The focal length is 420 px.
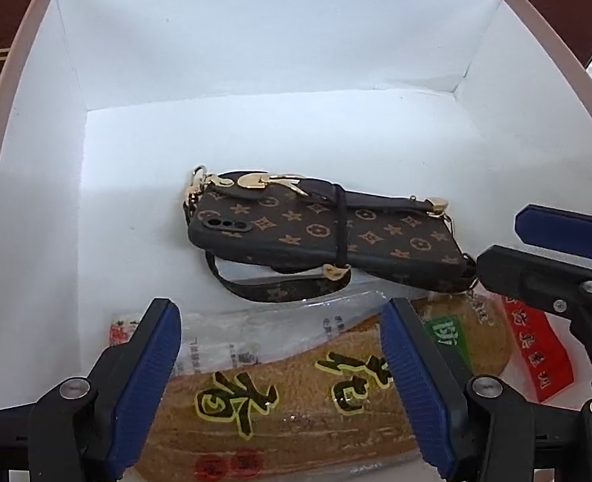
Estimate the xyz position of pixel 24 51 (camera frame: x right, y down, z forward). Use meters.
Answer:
(-0.119, -0.080, 0.140)

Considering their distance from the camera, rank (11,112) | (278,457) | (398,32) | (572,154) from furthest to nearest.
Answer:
(398,32)
(572,154)
(278,457)
(11,112)

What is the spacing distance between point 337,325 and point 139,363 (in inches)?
5.85

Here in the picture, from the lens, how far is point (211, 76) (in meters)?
0.265

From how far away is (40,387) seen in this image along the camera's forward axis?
13.7 cm

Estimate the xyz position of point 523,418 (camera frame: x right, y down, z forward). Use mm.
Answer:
(45, 36, 69)

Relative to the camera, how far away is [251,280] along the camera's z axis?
21.7cm

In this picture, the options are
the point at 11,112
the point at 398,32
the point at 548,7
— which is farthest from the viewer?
the point at 548,7

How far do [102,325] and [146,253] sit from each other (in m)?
0.049

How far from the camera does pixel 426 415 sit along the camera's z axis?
84mm

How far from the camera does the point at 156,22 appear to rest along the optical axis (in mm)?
212

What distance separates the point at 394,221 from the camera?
229 mm

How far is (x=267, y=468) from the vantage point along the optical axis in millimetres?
178

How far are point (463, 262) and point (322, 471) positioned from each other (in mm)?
129

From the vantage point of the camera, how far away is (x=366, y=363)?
0.674 feet

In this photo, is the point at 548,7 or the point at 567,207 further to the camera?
the point at 548,7

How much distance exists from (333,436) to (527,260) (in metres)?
0.121

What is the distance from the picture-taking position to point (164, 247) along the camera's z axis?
0.232 metres

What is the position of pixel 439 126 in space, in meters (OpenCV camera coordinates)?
(0.114, -0.089, 0.307)

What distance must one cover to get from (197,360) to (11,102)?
0.151 m

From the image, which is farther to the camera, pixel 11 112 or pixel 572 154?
pixel 572 154

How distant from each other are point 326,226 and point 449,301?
0.087m
